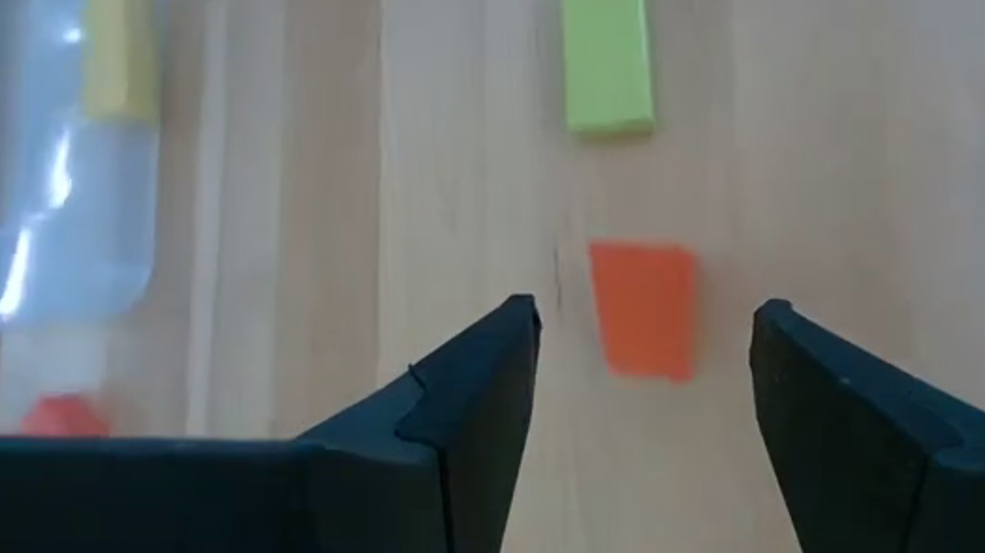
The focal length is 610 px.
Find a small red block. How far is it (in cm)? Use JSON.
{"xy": [641, 309], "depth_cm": 19.7}
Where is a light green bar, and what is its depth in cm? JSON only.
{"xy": [604, 17], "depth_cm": 21.4}
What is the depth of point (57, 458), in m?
0.04
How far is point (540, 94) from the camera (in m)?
0.23
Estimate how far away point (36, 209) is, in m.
0.23
